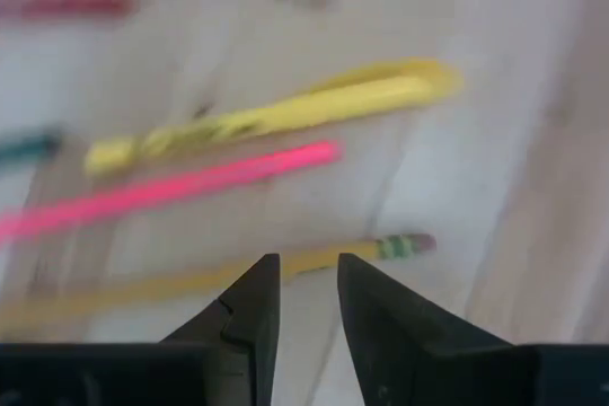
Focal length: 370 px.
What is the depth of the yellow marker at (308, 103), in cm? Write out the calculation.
Real size ≈ 14.4 cm
Edge pixels: (88, 151), (455, 72)
Size in pixels = √((455 - 88)² + (151 - 72)²) = 375 px
Distance = focal length × real size / size in pixels = 370 × 14.4 / 375 = 14.2 cm
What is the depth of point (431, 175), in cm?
14.1
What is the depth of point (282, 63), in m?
0.140
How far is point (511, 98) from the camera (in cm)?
13.9
